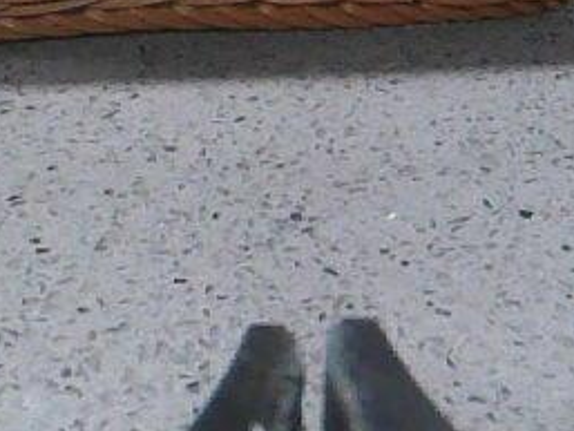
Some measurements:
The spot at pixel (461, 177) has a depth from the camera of 22 cm.
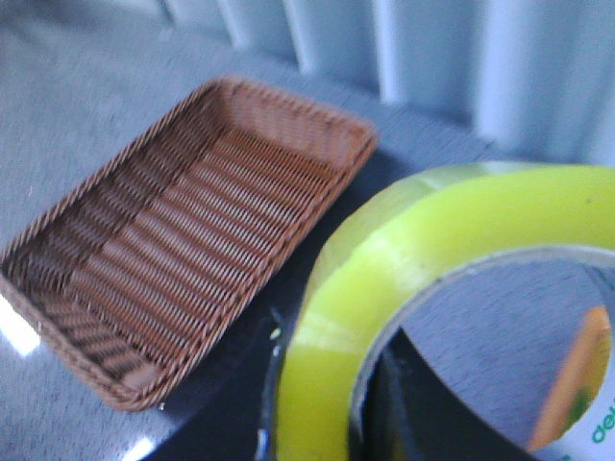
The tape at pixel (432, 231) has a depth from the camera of 8 cm.
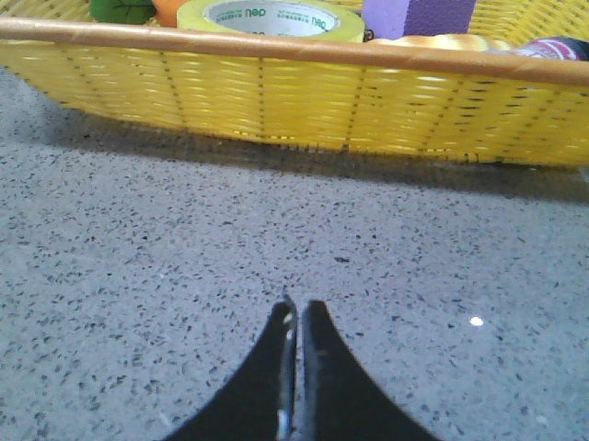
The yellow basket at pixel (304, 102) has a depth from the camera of 22 cm.
